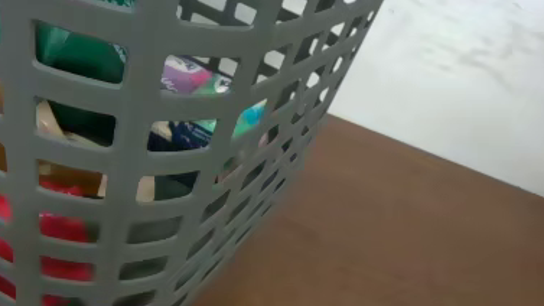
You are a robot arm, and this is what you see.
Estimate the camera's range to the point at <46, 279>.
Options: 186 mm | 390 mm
186 mm

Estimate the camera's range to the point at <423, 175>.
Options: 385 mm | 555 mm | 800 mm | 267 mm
555 mm

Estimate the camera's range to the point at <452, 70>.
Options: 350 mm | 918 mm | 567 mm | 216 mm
567 mm

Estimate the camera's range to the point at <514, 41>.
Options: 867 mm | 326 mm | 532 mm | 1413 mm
532 mm

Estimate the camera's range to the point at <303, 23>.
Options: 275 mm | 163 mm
163 mm

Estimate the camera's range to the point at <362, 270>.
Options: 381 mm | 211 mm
381 mm

